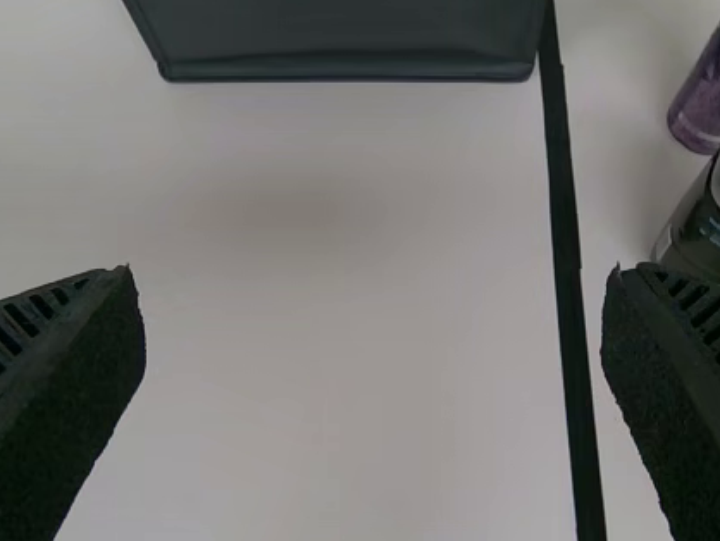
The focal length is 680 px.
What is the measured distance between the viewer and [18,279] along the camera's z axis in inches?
18.92

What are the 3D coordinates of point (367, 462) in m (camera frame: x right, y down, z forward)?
(0.006, 0.116, 0.418)

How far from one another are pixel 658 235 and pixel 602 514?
0.19 metres

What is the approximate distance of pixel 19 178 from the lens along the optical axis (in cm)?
51.3

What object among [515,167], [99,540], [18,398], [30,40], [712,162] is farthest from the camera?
[30,40]

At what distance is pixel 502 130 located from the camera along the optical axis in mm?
503

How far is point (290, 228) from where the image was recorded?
0.48 meters

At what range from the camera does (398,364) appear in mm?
440

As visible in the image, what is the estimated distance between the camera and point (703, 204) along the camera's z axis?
359 millimetres

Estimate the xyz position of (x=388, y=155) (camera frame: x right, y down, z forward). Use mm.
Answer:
(22, -85, 500)

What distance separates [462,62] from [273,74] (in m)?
0.15

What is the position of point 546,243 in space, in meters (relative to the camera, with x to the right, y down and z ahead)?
(0.131, -0.019, 0.465)

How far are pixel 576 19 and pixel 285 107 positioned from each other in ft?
0.83

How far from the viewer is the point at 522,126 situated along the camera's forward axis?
503 mm

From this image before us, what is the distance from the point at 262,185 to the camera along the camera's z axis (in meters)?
0.50

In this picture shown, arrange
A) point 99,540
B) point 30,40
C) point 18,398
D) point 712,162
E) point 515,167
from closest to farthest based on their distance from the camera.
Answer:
point 18,398
point 712,162
point 99,540
point 515,167
point 30,40

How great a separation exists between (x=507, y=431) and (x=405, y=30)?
0.918 ft

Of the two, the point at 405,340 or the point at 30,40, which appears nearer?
the point at 405,340

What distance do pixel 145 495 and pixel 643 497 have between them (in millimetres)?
298

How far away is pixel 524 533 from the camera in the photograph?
0.40m

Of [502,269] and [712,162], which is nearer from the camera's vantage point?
[712,162]

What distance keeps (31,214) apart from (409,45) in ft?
0.97
